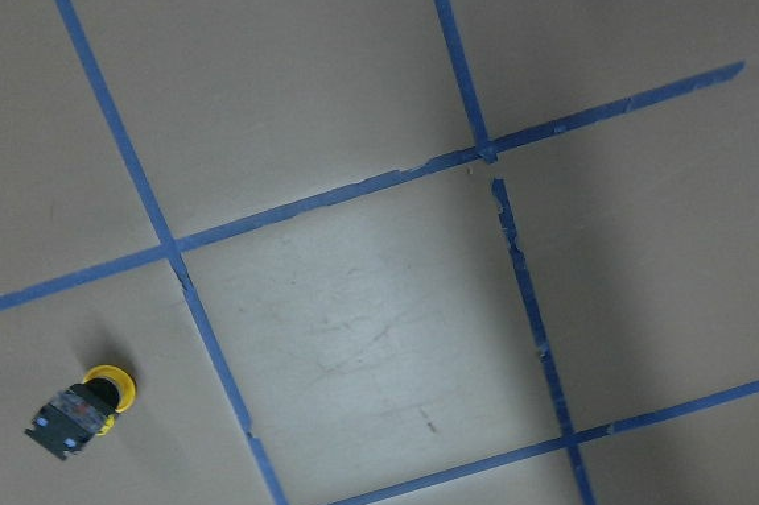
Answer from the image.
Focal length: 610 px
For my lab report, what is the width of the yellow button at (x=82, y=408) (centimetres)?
About 4.0 centimetres, judging by the image.
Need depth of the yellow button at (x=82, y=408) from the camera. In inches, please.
The yellow button at (x=82, y=408) sits about 16.3 inches away.
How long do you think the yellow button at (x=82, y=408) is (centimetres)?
Probably 7.9 centimetres.
